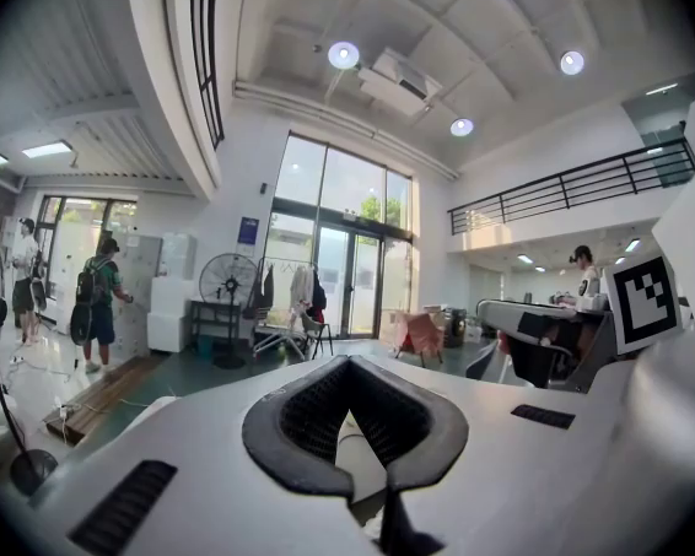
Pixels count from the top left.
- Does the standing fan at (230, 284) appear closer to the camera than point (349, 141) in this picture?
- yes
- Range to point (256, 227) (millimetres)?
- around 2891 millimetres
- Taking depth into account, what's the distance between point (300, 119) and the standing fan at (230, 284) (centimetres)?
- around 369.6 centimetres
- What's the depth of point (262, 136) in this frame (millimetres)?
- around 2875 millimetres
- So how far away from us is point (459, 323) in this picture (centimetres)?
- around 385.0 centimetres
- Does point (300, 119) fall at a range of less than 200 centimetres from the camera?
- no
